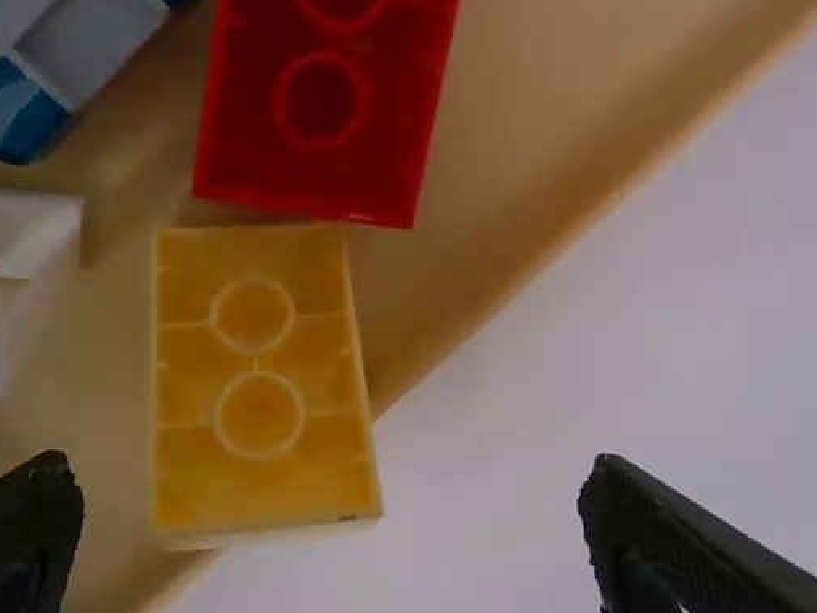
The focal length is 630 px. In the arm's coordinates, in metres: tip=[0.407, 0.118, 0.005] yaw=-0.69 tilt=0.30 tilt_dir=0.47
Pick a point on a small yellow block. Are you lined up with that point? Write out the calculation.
Small yellow block: at (264, 422)
Where the gripper would land: (328, 488)
Error right in the picture ≈ -0.010 m
Error up in the picture ≈ 0.012 m
Picture right, in the arm's axes = (cos(yaw), sin(yaw)) = (cos(-0.69), sin(-0.69)) = (0.771, -0.637)
Picture up, in the arm's axes = (-sin(yaw), cos(yaw)) = (0.637, 0.771)
Move = error right × picture right + error up × picture up = -0.010 × (0.771, -0.637) + 0.012 × (0.637, 0.771) = (0.000, 0.016) m
Target = tip + move = (0.407, 0.118) + (0.000, 0.016) = (0.407, 0.134) m
Length of the move = √(0.000² + 0.016²) = 0.016 m
Lined up (within 0.02 m)? 0.016 < 0.02, so yes
